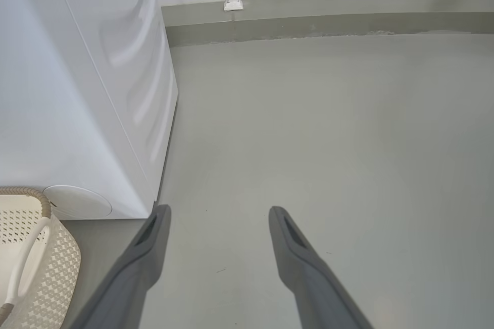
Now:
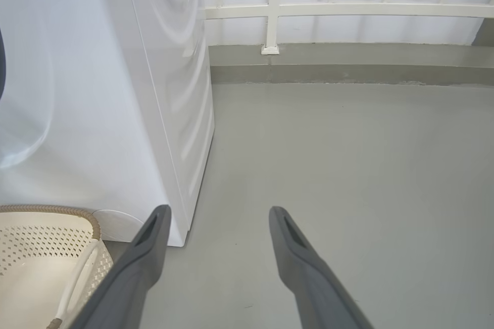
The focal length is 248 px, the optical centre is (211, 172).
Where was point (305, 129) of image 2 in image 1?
[273, 87]
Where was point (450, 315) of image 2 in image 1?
[420, 256]
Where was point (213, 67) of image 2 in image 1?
[170, 28]
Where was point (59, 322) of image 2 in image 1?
[10, 307]
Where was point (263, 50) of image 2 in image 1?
[226, 6]
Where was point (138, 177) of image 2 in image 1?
[80, 143]
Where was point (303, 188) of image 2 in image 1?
[272, 147]
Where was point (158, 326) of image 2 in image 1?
hidden
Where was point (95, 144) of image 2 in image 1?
[20, 107]
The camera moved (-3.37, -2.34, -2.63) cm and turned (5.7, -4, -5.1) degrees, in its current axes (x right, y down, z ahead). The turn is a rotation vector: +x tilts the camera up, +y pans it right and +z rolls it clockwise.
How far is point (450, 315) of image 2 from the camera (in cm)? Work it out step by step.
Same point in image 1: (420, 256)
Lens distortion: too large to triangulate
Depth by eye ≈ 33.2 cm
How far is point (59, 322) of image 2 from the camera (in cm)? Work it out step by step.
Same point in image 1: (10, 307)
Lens distortion: too large to triangulate
Depth by eye ≈ 26.8 cm
